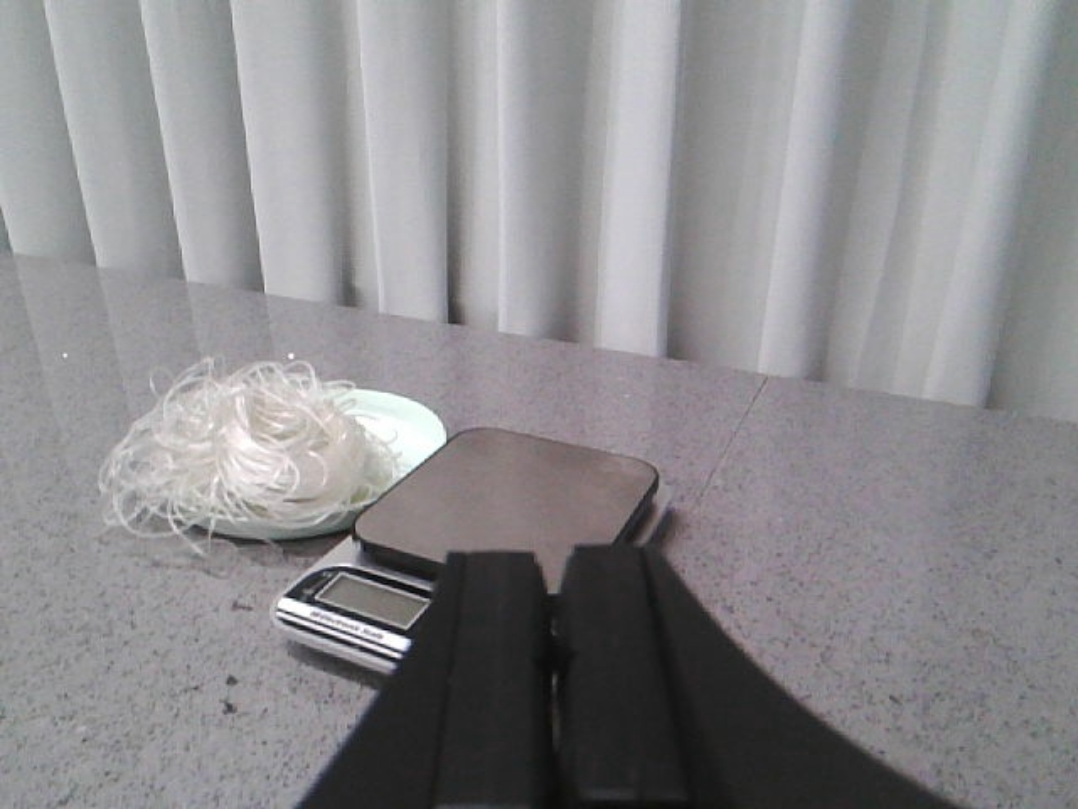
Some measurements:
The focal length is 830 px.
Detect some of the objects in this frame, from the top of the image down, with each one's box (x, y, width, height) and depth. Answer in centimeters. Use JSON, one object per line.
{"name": "white curtain", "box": [0, 0, 1078, 420], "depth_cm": 68.1}
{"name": "white noodle bundle", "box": [99, 359, 297, 177], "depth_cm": 48.1}
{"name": "light green plate", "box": [214, 389, 232, 152], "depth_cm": 60.4}
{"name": "black digital scale", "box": [273, 428, 397, 244], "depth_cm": 41.1}

